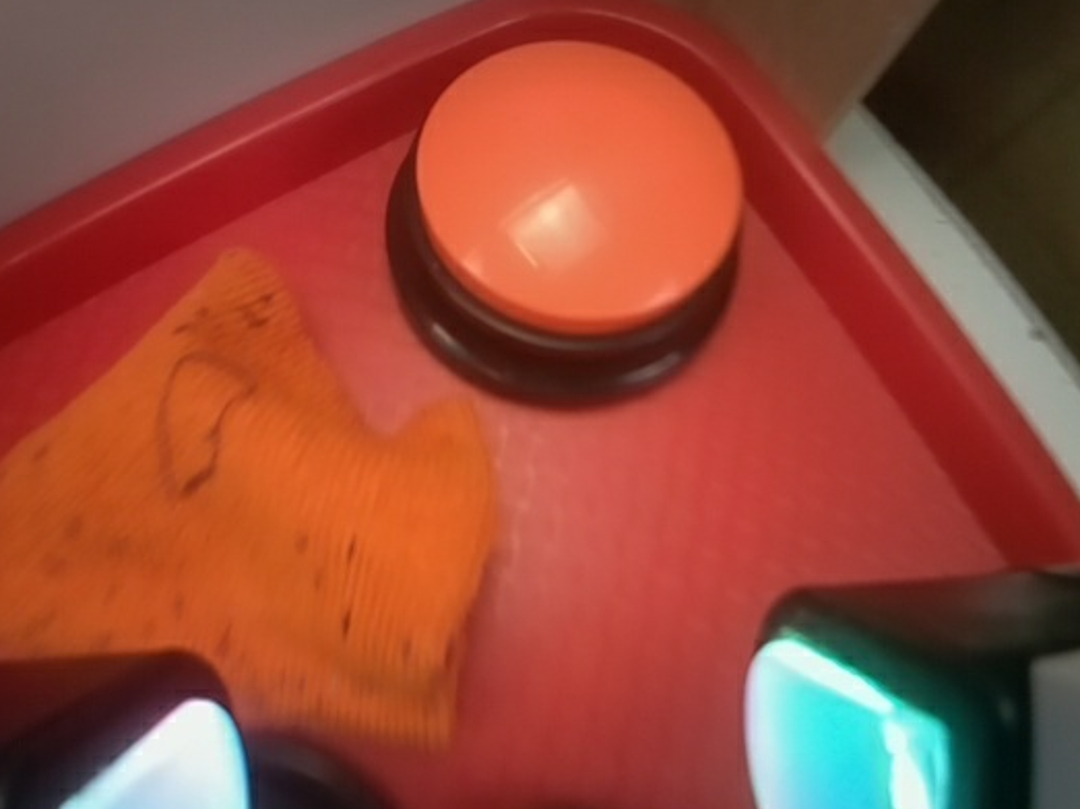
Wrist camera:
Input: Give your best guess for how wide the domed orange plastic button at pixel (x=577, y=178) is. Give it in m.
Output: That'd be about 0.070 m.
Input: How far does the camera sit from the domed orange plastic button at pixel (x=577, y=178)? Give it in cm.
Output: It's about 14.3 cm away.
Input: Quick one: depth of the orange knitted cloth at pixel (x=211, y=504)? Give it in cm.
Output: Maybe 12.6 cm.
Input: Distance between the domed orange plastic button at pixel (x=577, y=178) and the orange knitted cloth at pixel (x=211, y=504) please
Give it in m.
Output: My estimate is 0.099 m.
